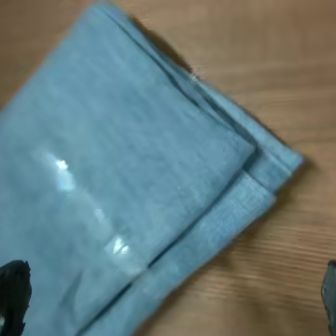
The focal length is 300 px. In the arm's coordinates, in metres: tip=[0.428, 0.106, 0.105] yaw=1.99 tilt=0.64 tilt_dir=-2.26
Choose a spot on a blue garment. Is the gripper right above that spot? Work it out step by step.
Blue garment: pixel (85, 196)
Going straight down, the gripper lands at: (223, 243)
Error right in the image ≈ -0.084 m
Error up in the image ≈ 0.027 m
Image right, in the arm's axes = (cos(yaw), sin(yaw)) = (cos(1.99), sin(1.99)) = (-0.407, 0.913)
Image up, in the arm's axes = (-sin(yaw), cos(yaw)) = (-0.913, -0.407)
Move = error right × image right + error up × image up = -0.084 × (-0.407, 0.913) + 0.027 × (-0.913, -0.407) = (0.010, -0.088) m
New position = tip + move = (0.428, 0.106) + (0.010, -0.088) = (0.438, 0.018) m
Length of the move = √(0.010² + (-0.088)²) = 0.089 m
Lined up (within 0.02 m)? 0.089 ≥ 0.02, so no
